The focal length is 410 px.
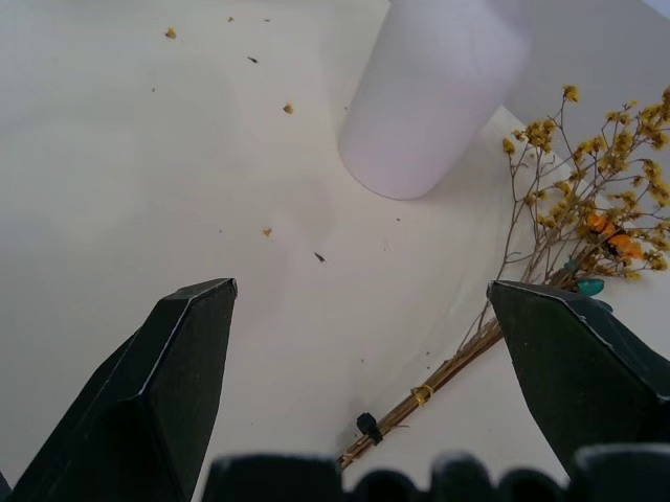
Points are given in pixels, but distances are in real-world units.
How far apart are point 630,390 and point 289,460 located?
51 millimetres

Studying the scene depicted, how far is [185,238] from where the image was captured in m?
0.224

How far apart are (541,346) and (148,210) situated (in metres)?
0.204

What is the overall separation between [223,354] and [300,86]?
25.7cm

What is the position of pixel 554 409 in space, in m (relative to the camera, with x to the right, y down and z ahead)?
(0.043, 0.031, 0.078)

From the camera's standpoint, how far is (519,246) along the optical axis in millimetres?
303

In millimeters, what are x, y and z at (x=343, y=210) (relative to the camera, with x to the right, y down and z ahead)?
(9, -24, 268)

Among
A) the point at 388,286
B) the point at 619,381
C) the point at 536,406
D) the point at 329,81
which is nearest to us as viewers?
the point at 619,381

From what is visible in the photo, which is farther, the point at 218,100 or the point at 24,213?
the point at 218,100

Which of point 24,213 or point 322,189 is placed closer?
point 24,213

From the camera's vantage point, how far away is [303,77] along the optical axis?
31.3 centimetres

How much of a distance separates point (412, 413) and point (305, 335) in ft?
0.229

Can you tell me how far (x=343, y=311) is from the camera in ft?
0.769

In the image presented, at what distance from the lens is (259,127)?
277 mm

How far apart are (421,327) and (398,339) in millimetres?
18

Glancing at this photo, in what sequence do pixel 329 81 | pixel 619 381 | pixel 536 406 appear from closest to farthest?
pixel 619 381 < pixel 536 406 < pixel 329 81

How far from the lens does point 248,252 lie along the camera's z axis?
23.3 cm

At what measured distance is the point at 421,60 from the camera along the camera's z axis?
0.659 ft

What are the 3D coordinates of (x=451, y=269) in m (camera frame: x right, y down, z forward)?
(0.080, 0.014, 0.275)

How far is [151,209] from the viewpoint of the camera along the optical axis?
0.225 m

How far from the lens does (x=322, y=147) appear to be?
0.287 meters

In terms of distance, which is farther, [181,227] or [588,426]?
[181,227]

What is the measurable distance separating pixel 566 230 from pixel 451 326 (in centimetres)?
13.7
